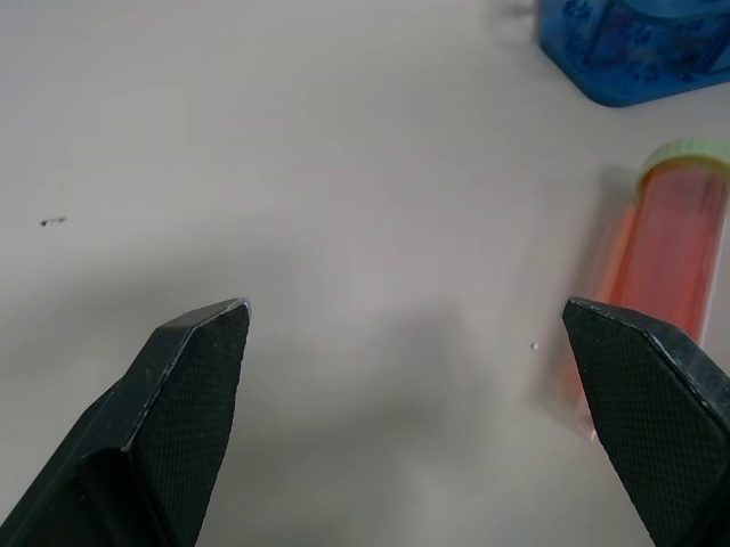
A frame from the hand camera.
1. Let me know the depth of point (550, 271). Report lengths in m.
That's 0.162m.
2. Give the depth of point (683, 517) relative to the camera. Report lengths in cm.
6.3cm.
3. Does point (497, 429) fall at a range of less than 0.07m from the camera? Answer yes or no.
No
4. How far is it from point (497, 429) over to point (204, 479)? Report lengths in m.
About 0.085m, straight-line.
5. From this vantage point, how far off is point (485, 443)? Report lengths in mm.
It's about 126mm away.
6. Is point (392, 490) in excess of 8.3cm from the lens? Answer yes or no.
Yes
